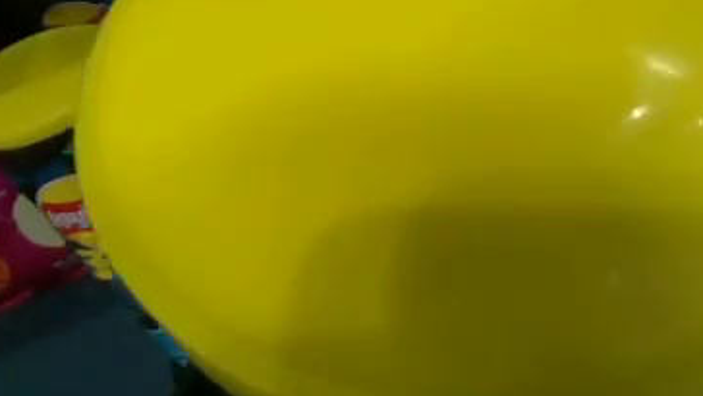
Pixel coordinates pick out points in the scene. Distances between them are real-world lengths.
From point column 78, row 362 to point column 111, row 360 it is 26 millimeters.
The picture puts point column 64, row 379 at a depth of 428 millimeters.
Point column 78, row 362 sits 434 millimeters from the camera.
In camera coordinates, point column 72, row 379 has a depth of 426 millimeters.
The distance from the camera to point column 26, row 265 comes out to 456 millimeters.
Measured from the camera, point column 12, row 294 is 465 millimeters away.
